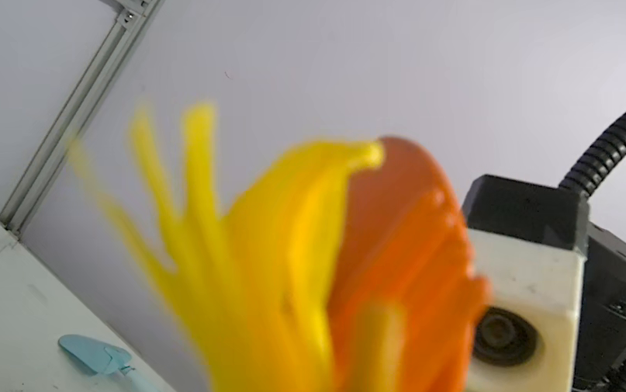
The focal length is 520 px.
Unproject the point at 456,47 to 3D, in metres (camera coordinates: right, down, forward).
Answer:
(0.203, -0.192, 0.729)

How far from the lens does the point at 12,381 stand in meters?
0.62

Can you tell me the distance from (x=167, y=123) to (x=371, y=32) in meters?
0.34

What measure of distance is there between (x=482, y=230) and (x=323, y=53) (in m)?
0.69

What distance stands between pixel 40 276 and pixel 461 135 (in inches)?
25.31

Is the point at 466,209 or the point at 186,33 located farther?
the point at 186,33

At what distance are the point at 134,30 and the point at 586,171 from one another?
795mm

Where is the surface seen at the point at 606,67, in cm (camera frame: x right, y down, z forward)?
(39.5, -16.0, 68.1)

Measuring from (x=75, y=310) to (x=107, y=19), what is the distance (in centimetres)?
39.8

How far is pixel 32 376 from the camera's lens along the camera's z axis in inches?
25.16

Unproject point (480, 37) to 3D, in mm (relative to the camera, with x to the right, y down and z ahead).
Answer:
(234, -203, 720)

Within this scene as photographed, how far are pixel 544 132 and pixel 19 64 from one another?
2.316 feet

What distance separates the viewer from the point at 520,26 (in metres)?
0.71

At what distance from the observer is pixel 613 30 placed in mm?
676

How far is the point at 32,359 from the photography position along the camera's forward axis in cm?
66.0

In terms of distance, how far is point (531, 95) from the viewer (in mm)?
707

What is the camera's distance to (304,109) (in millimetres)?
788

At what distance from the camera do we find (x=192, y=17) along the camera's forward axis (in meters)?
0.82

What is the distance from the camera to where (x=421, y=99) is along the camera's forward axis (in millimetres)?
746

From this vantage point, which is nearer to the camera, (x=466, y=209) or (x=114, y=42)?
(x=466, y=209)
